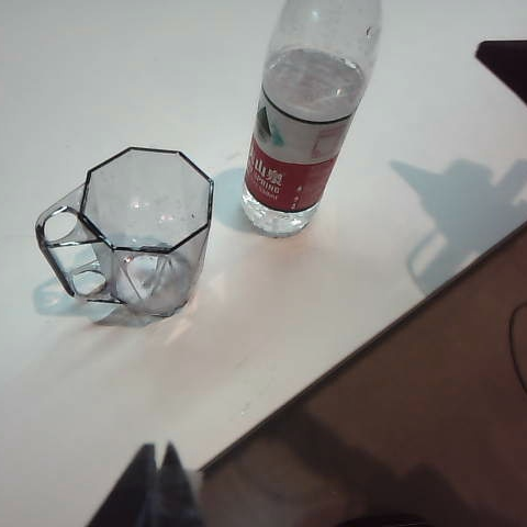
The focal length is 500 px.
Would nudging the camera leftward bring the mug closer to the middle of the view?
Yes
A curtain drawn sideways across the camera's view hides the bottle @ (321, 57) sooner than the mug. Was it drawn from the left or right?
Right
